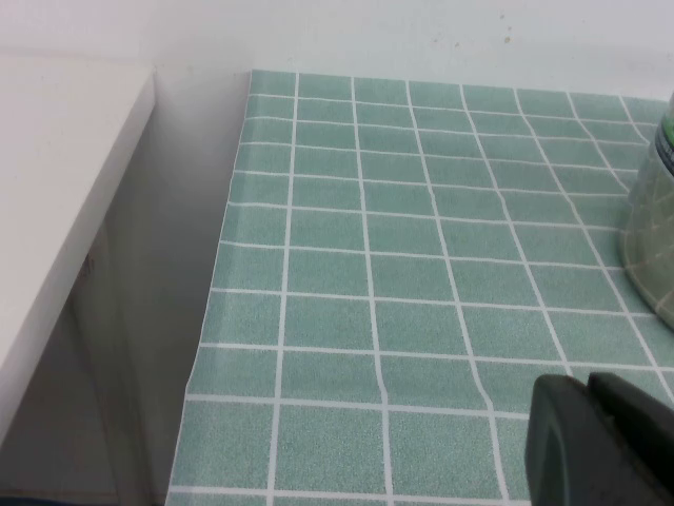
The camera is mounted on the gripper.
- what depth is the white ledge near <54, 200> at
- About 419 mm.
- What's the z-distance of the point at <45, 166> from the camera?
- 447 mm, roughly.
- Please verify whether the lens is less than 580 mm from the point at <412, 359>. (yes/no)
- Yes.
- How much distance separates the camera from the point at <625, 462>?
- Around 82 mm.
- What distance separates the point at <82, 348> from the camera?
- That's 723 mm.
